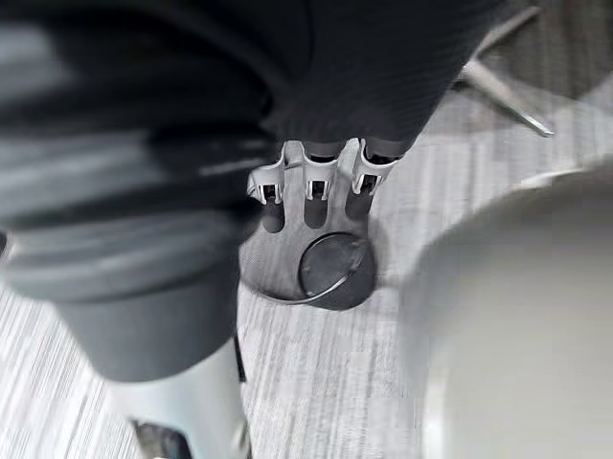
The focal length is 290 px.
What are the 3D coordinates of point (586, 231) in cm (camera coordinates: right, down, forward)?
(10.7, -0.3, 10.6)

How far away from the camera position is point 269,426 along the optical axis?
573 mm

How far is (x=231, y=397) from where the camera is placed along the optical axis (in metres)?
0.063

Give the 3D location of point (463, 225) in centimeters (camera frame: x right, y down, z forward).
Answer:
(7.9, -0.8, 13.8)

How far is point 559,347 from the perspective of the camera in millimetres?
96

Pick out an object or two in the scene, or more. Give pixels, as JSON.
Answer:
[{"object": "mesh bin", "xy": [306, 273]}]

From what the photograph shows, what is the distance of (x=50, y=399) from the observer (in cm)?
82.5

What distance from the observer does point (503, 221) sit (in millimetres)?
122

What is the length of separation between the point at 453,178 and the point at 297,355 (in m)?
0.479

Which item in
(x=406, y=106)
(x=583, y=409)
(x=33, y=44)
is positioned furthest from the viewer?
(x=583, y=409)

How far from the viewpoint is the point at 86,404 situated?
0.765 m

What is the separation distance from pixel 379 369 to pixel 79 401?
2.647ft

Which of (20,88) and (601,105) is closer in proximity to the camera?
(20,88)

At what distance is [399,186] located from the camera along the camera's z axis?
62.3 centimetres

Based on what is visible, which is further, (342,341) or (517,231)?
(342,341)

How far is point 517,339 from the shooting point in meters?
0.102

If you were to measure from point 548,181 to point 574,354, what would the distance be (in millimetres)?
73

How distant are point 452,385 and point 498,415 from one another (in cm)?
1.5
